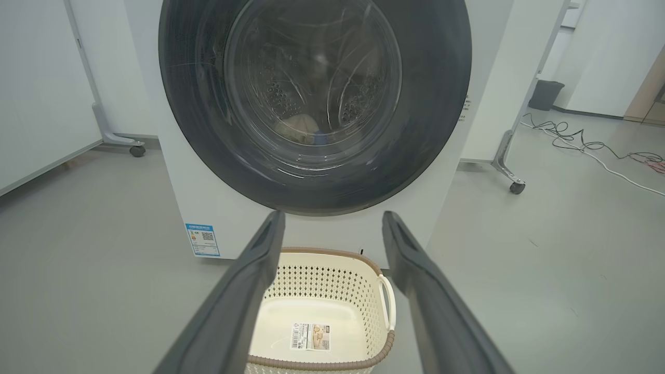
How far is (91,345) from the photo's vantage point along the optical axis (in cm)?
48.8

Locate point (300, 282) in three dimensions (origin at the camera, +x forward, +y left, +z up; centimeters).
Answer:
(58.8, 7.2, -23.6)

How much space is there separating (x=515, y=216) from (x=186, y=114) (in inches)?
44.89

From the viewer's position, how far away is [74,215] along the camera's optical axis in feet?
2.721

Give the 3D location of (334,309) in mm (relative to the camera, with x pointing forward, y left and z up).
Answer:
(584, -9, -296)

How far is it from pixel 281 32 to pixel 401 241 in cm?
44.8

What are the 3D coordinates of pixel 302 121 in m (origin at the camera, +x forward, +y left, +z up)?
(0.520, 0.059, 0.123)

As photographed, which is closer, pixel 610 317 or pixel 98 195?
pixel 610 317

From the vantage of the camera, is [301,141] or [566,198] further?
[566,198]

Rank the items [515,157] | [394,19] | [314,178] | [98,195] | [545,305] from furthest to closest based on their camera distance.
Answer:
[515,157], [98,195], [545,305], [314,178], [394,19]

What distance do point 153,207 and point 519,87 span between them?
1.558 meters

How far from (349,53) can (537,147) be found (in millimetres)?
1888

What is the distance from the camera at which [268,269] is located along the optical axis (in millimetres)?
86

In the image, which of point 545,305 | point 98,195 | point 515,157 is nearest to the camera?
point 545,305

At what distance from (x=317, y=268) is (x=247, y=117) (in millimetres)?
356

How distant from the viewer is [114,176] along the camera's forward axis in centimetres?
105.5

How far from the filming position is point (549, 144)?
1.815m

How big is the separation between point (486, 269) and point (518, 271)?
0.100 meters

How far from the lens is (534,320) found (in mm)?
595

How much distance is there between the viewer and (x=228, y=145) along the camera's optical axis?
463 mm

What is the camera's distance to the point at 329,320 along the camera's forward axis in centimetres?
56.2

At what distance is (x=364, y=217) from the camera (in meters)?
0.581
